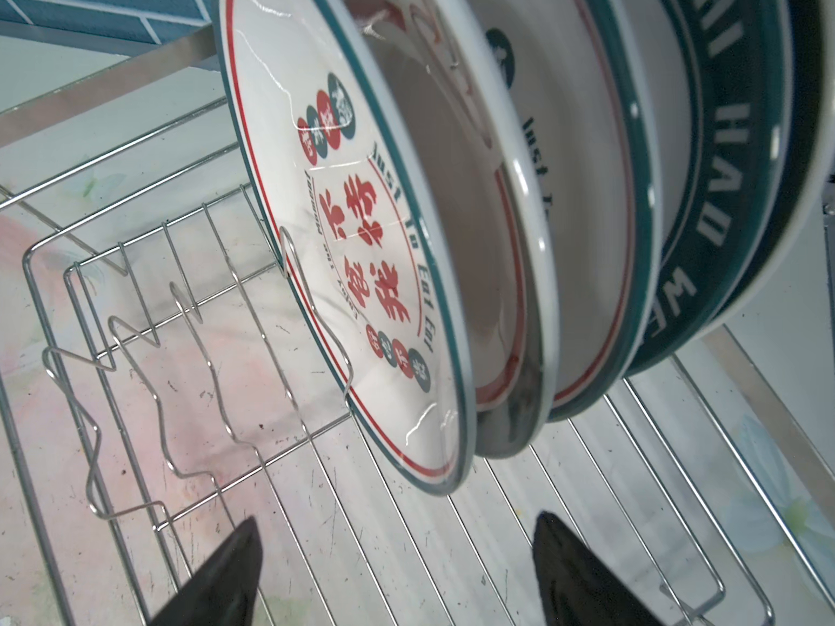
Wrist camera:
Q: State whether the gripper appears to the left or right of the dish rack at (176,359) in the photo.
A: Right
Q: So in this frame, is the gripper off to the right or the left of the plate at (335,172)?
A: Right
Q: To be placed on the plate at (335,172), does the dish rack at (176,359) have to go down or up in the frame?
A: Up
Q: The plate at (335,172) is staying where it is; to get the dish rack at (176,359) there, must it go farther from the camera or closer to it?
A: Closer
